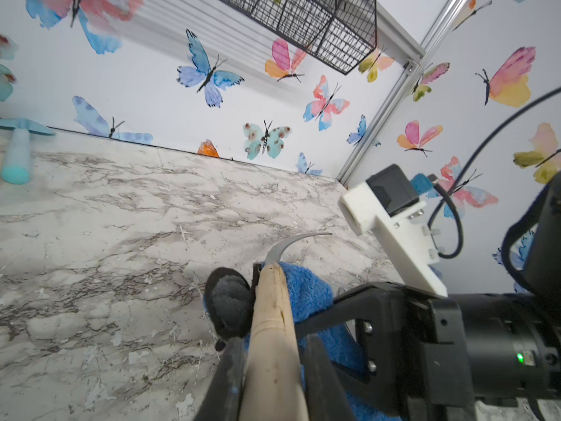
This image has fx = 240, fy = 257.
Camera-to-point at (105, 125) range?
43.7 centimeters.
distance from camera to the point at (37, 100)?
I'd say 36.9 centimeters.
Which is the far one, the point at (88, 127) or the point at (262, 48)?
Probably the point at (262, 48).
